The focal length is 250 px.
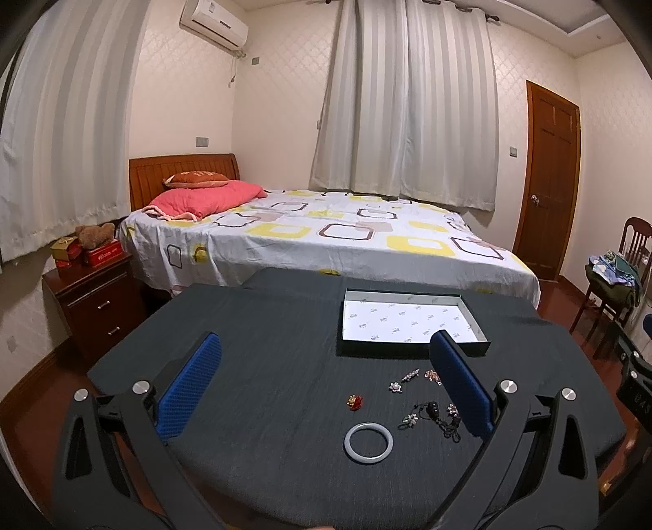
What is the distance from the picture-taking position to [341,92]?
5.953ft

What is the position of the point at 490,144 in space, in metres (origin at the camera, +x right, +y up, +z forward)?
(1.451, 1.056, 1.681)

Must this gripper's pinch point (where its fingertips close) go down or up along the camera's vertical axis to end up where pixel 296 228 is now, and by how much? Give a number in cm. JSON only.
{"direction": "up", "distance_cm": 18.3}

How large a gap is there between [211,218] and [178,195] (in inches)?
13.83

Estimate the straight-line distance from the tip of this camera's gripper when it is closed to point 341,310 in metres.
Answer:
0.485

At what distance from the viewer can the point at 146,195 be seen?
50.03 inches

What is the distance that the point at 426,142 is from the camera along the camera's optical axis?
1811 millimetres

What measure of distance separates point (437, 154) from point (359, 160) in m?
0.672

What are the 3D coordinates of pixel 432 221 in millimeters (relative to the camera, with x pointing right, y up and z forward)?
(628, 249, 1375)

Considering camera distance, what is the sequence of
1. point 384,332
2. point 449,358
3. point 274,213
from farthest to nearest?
point 274,213 > point 384,332 > point 449,358

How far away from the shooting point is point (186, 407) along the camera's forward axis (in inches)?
2.86

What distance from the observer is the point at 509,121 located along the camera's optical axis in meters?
1.576

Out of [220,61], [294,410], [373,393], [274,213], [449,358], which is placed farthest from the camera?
[220,61]

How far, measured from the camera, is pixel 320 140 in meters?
2.042

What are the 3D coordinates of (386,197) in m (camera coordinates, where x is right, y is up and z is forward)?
(0.529, 0.571, 2.072)

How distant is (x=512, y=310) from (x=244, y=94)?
2.711 metres

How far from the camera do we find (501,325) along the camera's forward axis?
529 millimetres

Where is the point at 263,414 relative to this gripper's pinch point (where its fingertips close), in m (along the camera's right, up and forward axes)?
(-0.094, -0.195, 0.196)

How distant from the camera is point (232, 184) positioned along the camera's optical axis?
5.436 feet

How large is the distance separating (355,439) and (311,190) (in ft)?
7.093

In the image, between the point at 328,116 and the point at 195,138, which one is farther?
the point at 328,116

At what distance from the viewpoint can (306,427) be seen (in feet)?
1.018

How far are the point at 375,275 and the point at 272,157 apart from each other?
187.6cm

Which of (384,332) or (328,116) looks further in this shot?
(328,116)

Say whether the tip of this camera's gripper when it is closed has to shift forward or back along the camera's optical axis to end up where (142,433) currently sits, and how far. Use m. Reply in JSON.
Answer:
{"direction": "back", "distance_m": 0.087}

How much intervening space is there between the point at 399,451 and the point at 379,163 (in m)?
2.069

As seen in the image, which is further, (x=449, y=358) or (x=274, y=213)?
(x=274, y=213)
